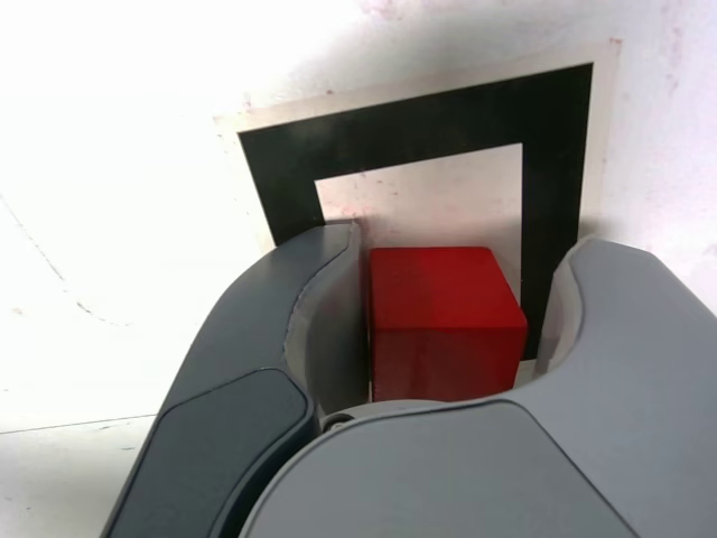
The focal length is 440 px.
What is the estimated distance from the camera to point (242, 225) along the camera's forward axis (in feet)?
0.46

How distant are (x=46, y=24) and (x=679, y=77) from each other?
0.17 m

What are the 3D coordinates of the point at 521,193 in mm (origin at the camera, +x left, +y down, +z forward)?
(-51, -23, 134)

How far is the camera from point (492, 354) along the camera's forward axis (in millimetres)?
115

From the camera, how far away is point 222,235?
14.2cm

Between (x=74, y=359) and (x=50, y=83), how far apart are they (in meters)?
0.11

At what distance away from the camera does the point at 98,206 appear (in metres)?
0.14

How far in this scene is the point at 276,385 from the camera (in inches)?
2.84

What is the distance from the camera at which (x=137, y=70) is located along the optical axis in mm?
115

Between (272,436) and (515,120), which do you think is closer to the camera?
(272,436)

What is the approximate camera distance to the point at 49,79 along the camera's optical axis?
11.6 centimetres

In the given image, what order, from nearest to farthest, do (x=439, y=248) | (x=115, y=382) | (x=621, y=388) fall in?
(x=621, y=388)
(x=439, y=248)
(x=115, y=382)

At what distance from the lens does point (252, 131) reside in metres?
0.12

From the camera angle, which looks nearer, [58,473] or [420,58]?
[420,58]

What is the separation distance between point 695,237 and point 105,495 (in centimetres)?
28.8

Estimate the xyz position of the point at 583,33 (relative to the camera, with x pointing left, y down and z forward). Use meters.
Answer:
(-0.058, -0.060, 0.110)

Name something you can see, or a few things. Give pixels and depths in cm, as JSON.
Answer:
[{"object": "red cube", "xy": [443, 319], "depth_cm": 11.4}]

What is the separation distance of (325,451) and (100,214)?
118 mm
